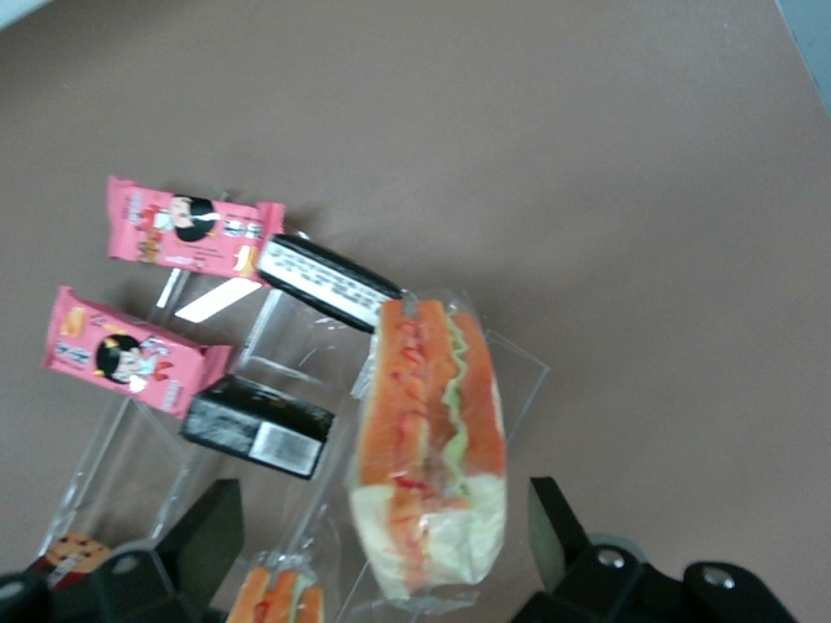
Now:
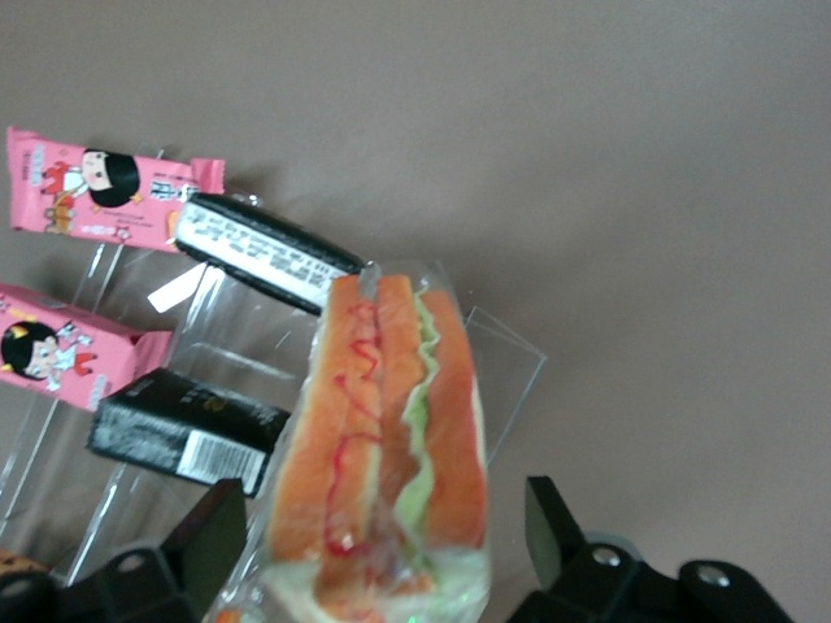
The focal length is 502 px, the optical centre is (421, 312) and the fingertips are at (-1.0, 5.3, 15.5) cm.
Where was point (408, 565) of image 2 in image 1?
[451, 493]
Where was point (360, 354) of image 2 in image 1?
[408, 358]
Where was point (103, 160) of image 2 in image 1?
[187, 203]
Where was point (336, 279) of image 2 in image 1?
[384, 303]
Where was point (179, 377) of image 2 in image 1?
[246, 381]
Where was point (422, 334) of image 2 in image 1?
[454, 344]
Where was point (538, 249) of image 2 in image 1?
[545, 278]
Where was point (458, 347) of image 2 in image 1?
[482, 353]
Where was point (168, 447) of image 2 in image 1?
[244, 434]
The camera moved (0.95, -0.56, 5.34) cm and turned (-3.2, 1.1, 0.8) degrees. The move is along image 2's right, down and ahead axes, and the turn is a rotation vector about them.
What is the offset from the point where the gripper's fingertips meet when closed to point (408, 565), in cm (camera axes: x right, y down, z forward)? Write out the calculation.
Match in image 1: (451, 493)
Lens distortion: small
Corrected for the turn = (451, 493) rotated by (3.2, -1.1, -0.8) degrees = (443, 461)
Parallax in y = 461 - 565 = -104 px
Pixels from centre = 461 - 312 = 149 px
Depth = (focal length * move down - pixels from centre * move ahead) / parallax = (502 * (-0.56) - 149 * 5.34) / (-104) = (-281.12 - 795.66) / (-104) = -1076.78 / (-104) = 10.4 cm
Right of the camera = (x - centre x) * depth / focal length = (408 - 421) * 10.4 / 502 = -0.3 cm
Down from the camera = (y - centre y) * depth / focal length = (565 - 312) * 10.4 / 502 = 5.2 cm
From the fingertips = (right, down, depth) - fingertips = (-0.3, 5.2, 10.4) - (-1.0, 5.3, 15.5) = (0.7, -0.1, -5.1) cm
Would closing now pinch that exact spot? no
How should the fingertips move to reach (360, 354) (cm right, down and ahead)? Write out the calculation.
Match in image 1: (408, 358)
Lens distortion: small
Corrected for the turn = (408, 358) rotated by (3.2, -1.1, -0.8) degrees = (399, 330)
Parallax in x = 399 - 360 = 39 px
Pixels from centre = 399 - 421 = -22 px
Depth = (focal length * move right - pixels from centre * move ahead) / parallax = (502 * 0.95 - (-22) * 5.34) / 39 = (476.9 - (-117.48)) / 39 = 594.38 / 39 = 15.2 cm
Right of the camera = (x - centre x) * depth / focal length = (360 - 421) * 15.2 / 502 = -1.8 cm
Down from the camera = (y - centre y) * depth / focal length = (354 - 312) * 15.2 / 502 = 1.3 cm
From the fingertips = (right, down, depth) - fingertips = (-1.8, 1.3, 15.2) - (-1.0, 5.3, 15.5) = (-0.8, -4.0, -0.3) cm
Would closing now pinch that exact spot? no
